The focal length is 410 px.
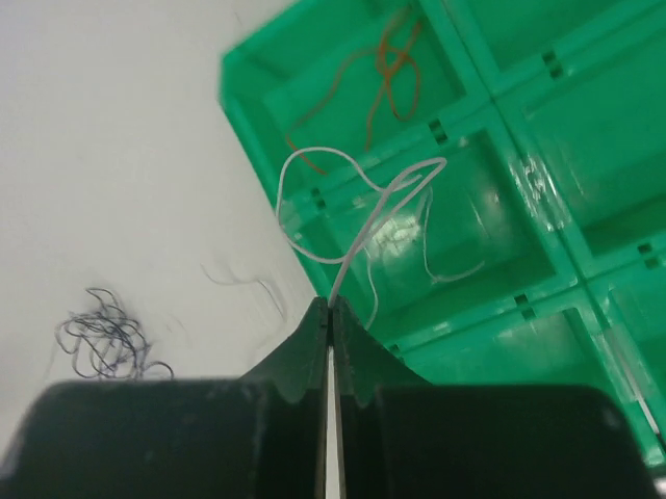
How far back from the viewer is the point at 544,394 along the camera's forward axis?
0.033m

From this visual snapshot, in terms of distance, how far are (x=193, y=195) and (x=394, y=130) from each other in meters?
0.204

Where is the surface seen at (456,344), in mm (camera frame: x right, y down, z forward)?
(80, 59, 265)

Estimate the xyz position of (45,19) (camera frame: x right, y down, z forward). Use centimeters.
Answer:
(-29.2, -23.8, 40.7)

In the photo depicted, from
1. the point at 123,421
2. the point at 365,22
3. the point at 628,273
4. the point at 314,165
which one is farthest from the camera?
the point at 314,165

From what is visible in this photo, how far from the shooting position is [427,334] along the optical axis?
0.270m

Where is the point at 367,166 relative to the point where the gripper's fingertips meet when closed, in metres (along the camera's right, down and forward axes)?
(0.023, -0.075, 0.116)

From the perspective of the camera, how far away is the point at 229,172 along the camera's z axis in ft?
1.249

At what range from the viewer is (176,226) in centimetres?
40.7

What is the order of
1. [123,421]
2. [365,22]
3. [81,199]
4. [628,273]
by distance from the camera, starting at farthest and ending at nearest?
1. [81,199]
2. [365,22]
3. [628,273]
4. [123,421]

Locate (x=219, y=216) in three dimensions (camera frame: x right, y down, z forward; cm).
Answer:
(-11.1, -3.7, 39.2)

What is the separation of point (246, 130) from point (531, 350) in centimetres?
29.0

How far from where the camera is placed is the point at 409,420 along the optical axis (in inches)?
1.24

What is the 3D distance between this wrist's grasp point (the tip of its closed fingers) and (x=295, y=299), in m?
0.239

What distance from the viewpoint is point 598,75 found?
277 millimetres

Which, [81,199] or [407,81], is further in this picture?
[81,199]

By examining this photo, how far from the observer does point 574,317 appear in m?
0.249

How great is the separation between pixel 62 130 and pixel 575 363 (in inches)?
21.08

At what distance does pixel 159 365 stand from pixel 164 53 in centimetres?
32.0

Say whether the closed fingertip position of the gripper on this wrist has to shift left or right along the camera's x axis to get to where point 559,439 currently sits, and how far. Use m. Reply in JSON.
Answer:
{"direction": "right", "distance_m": 0.018}

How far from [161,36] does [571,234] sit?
38.2 centimetres

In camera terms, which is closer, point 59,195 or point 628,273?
point 628,273

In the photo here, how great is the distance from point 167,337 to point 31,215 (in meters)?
0.215

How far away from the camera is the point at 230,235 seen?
1.286ft

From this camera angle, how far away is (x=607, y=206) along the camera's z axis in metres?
0.294

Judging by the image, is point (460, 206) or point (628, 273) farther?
point (460, 206)

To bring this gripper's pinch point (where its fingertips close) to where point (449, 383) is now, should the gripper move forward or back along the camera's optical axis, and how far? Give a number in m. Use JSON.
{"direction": "back", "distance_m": 0.116}
